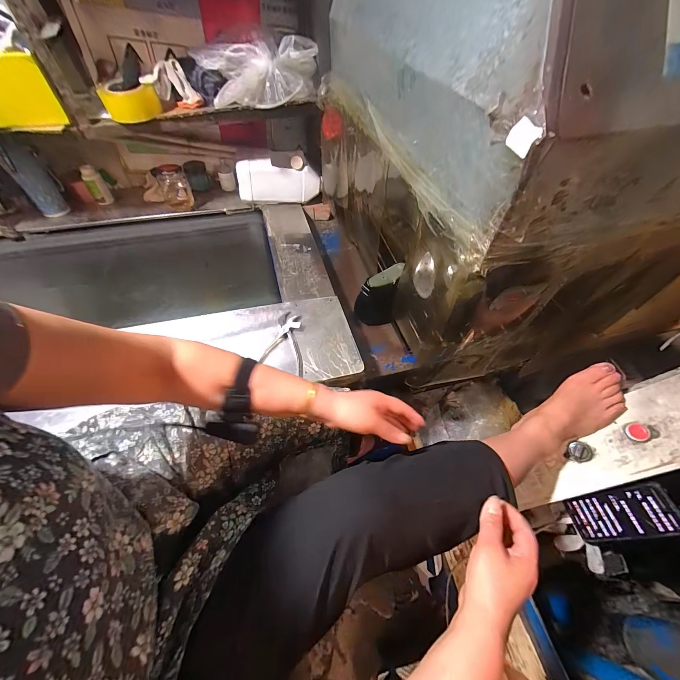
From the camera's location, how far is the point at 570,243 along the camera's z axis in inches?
15.19

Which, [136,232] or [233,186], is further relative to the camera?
[233,186]

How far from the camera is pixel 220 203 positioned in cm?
97.6

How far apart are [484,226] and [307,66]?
799 millimetres

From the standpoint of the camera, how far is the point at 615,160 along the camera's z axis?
0.310 m

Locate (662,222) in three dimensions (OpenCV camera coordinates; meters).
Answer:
(0.461, -0.168, 0.414)

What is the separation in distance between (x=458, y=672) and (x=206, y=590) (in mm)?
249

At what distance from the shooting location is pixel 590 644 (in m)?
0.474

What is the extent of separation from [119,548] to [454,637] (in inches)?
12.60

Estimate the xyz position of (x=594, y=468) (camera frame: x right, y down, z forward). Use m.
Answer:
(0.448, 0.227, 0.511)

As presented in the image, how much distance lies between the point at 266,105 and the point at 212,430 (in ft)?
2.580

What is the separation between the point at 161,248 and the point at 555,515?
117.1cm

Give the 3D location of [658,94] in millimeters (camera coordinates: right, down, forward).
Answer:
(308, -237, 280)

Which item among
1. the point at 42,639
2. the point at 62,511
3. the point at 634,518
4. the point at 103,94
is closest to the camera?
the point at 42,639

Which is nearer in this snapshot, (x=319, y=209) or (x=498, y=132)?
(x=498, y=132)

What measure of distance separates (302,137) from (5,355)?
112.2 centimetres

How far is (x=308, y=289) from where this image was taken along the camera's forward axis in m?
0.737

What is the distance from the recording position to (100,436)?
416mm

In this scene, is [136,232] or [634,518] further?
[136,232]

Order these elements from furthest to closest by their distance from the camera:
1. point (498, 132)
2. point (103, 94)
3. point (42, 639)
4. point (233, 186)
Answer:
point (233, 186) > point (103, 94) > point (498, 132) > point (42, 639)

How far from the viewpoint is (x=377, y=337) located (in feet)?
2.437

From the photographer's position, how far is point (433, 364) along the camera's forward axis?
0.673 metres

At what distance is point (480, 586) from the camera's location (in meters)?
0.296
